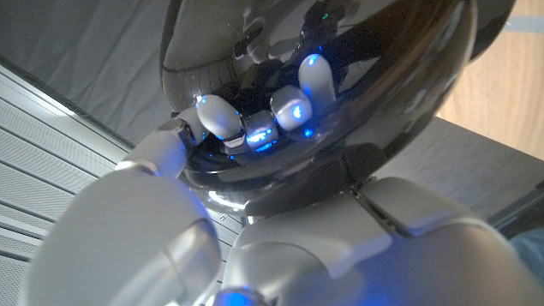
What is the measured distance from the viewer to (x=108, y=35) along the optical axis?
625mm

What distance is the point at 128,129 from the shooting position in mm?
771

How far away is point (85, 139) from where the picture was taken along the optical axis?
0.76 metres

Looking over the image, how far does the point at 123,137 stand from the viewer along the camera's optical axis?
2.562 ft

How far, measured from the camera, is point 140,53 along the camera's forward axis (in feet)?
2.19

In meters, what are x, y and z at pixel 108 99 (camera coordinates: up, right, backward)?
(0.184, -0.619, -0.708)

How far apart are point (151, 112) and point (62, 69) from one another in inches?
11.15

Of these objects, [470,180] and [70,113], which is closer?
[70,113]

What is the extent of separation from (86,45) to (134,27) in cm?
16.7

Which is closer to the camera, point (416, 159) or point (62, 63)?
point (62, 63)

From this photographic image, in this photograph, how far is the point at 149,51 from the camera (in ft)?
2.19

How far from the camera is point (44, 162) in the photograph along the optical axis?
0.76 m

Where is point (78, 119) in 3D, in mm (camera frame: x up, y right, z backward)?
(118, -748, -719)

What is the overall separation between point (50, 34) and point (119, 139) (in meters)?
0.35

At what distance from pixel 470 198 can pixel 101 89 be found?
210.3cm

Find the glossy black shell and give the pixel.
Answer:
(357, 76)

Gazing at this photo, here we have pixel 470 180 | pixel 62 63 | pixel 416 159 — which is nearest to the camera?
pixel 62 63

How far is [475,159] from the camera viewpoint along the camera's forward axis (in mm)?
1181
